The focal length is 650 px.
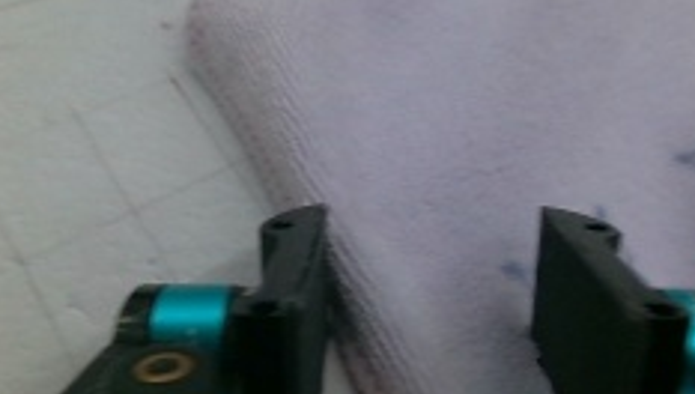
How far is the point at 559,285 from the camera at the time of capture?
8.8 cm

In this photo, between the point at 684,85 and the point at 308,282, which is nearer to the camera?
the point at 308,282

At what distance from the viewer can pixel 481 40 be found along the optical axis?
0.143 meters

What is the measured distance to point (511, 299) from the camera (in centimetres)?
9.9

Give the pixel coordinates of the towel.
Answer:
[571, 64]

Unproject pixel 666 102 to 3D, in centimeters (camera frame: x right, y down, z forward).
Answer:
(7.0, -2.1, 14.1)

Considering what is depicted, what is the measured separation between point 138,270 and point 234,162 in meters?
0.027

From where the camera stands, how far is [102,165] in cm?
11.9

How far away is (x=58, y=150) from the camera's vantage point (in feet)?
0.391

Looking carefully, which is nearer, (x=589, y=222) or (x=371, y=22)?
(x=589, y=222)

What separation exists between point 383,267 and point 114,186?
53 mm

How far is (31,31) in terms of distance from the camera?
133mm

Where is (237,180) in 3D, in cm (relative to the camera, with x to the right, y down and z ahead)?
(-2.0, -0.3, 12.1)

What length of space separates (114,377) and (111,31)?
0.091 m

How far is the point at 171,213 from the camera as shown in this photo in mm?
116

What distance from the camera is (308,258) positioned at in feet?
0.264

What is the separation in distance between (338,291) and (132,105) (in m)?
0.060
